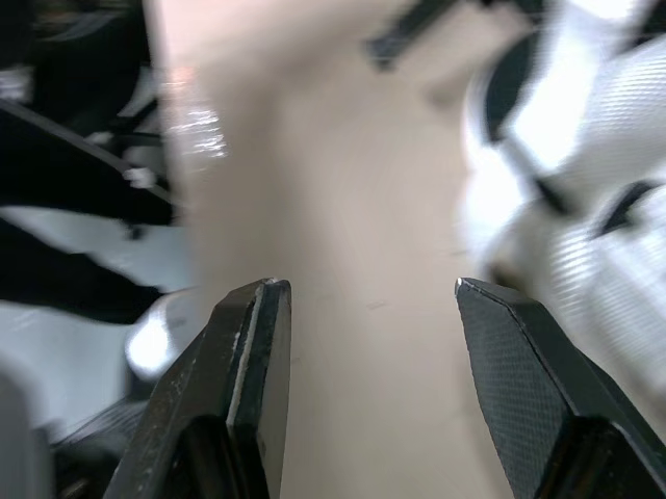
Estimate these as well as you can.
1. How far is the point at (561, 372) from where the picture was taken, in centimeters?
Roughly 6.2 cm.
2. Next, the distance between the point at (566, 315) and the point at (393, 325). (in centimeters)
Roughly 5.2 cm.
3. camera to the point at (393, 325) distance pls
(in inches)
Roughly 5.5 in.
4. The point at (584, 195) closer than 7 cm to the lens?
No.
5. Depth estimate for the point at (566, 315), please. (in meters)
Roughly 0.118 m.
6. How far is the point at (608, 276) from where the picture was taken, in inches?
Roughly 4.6 in.
